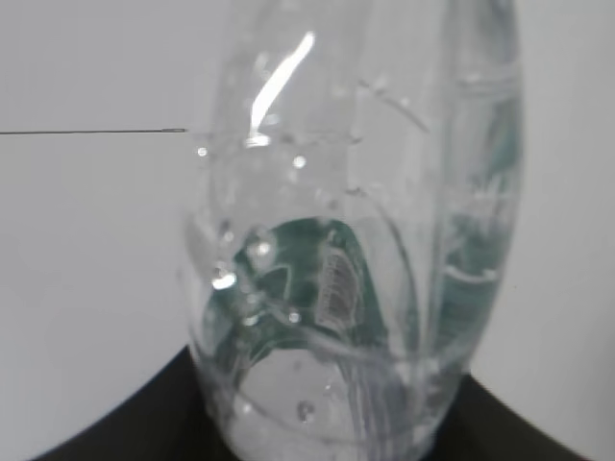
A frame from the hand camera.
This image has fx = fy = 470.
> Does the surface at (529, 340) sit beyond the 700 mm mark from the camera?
nope
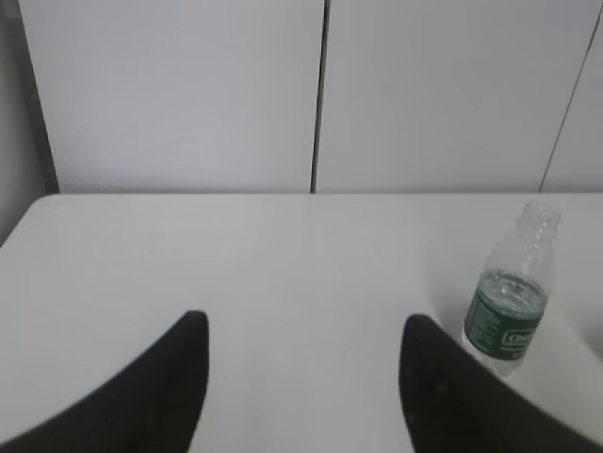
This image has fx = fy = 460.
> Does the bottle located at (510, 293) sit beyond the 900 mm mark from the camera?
nope
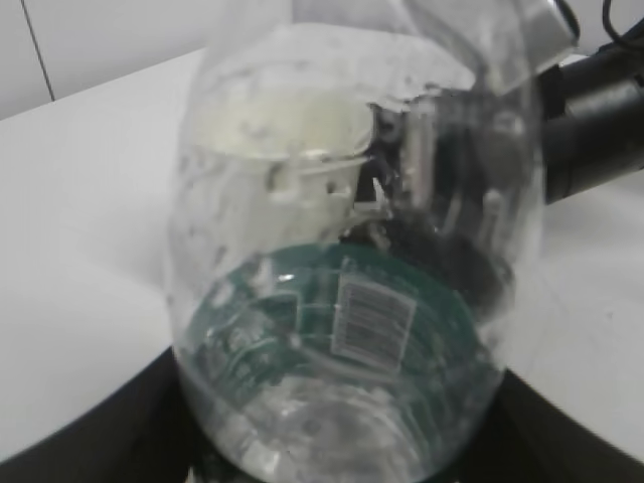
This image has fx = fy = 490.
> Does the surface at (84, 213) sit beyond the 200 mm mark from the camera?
yep
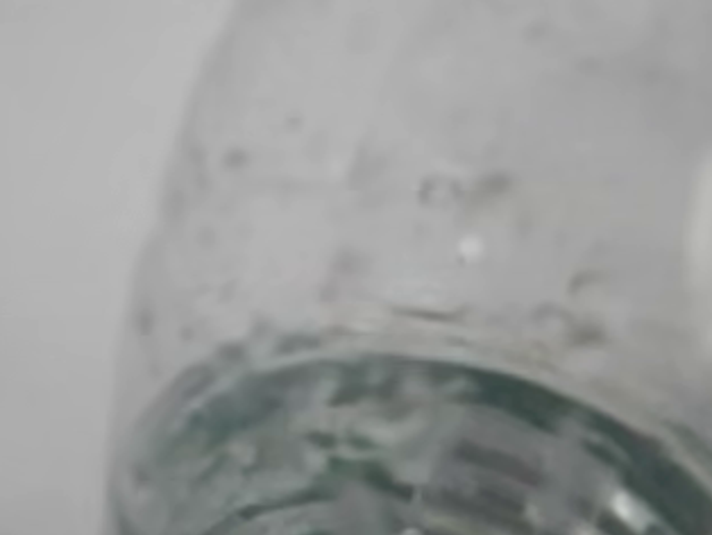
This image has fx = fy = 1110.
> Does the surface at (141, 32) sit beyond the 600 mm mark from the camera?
nope
